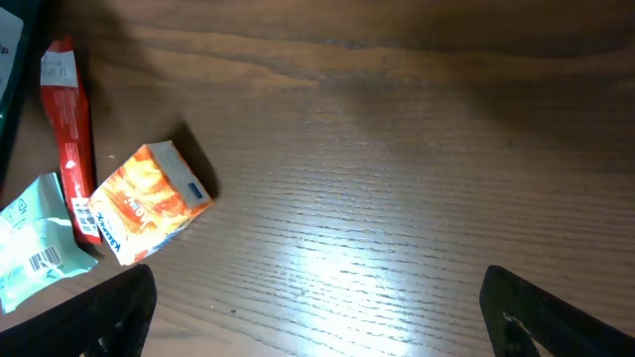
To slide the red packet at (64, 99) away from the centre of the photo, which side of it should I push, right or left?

Right

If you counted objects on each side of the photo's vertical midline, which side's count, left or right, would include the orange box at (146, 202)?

Left

